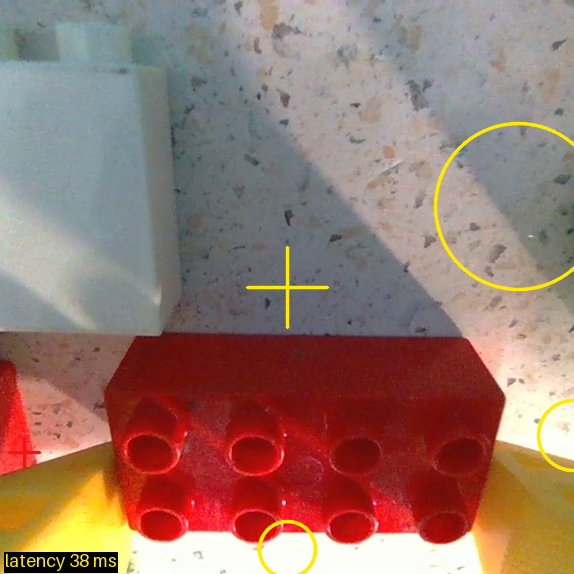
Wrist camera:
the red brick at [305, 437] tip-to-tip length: 6 cm
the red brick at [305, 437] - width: 4 cm
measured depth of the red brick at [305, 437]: 8 cm
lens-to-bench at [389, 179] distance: 8 cm
